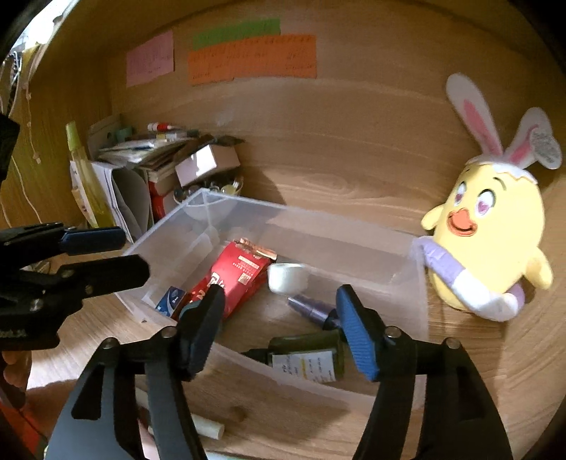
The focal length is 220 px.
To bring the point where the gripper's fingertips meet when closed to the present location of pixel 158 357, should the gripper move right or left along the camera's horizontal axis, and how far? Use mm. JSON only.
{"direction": "left", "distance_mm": 43}

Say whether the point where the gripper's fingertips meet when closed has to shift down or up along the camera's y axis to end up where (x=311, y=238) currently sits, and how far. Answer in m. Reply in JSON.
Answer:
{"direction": "up", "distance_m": 0.033}

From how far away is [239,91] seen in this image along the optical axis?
0.265m

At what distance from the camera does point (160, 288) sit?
213 mm

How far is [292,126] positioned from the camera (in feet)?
0.907

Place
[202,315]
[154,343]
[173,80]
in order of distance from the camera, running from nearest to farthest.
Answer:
[154,343]
[202,315]
[173,80]

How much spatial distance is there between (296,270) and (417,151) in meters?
0.222

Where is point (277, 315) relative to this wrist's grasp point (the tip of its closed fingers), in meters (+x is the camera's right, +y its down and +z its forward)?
(-0.003, 0.044, 0.082)

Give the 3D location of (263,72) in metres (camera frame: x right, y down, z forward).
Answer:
(-0.021, -0.223, 0.238)

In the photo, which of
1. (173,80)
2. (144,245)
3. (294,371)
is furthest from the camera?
(173,80)

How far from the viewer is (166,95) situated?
29.4 centimetres

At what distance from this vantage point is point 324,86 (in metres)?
0.228

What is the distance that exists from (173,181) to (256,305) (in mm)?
227

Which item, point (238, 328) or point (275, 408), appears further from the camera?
point (238, 328)

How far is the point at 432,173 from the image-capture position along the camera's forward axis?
239 mm

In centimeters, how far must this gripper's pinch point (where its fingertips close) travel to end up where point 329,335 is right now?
5.0

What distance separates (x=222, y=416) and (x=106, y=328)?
170 mm

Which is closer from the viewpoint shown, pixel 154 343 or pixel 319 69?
pixel 154 343

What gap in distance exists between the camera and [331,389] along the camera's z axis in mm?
93

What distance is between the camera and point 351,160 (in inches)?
10.90

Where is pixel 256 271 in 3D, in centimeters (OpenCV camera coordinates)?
(-2.3, 3.7, 22.1)

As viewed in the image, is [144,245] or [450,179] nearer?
[144,245]

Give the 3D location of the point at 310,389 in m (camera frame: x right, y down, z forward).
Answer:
(0.016, 0.081, 0.094)

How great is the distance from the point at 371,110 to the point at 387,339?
0.263 meters

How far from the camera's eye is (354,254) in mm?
229

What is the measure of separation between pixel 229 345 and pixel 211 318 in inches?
4.55

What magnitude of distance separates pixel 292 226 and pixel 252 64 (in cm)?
23.2
